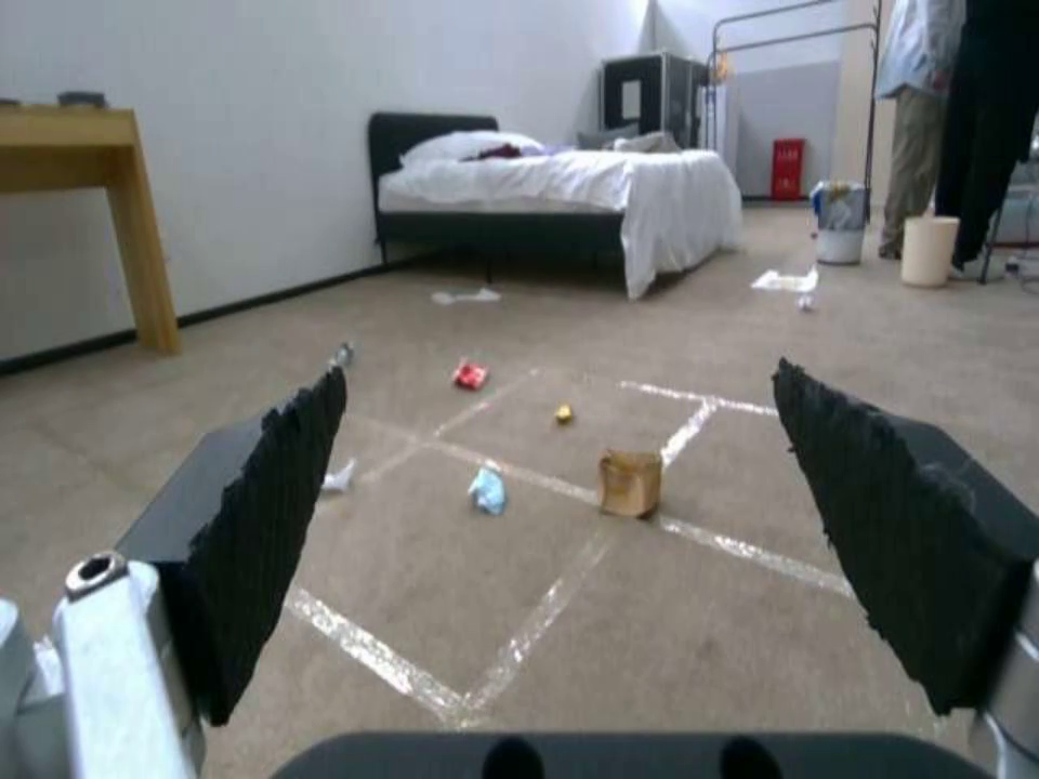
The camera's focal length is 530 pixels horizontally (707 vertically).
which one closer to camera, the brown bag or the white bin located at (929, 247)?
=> the brown bag
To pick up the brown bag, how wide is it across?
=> approximately 13 cm
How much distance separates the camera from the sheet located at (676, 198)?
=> approximately 292 cm
